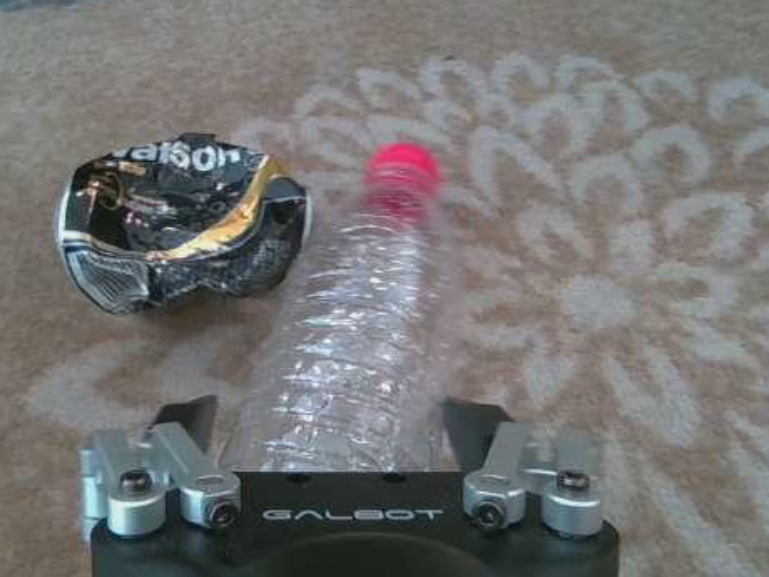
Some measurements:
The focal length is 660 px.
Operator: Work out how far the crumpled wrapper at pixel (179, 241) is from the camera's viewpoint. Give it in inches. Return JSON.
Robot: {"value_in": 10.3}
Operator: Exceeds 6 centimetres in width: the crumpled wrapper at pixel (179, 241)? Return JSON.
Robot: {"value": true}
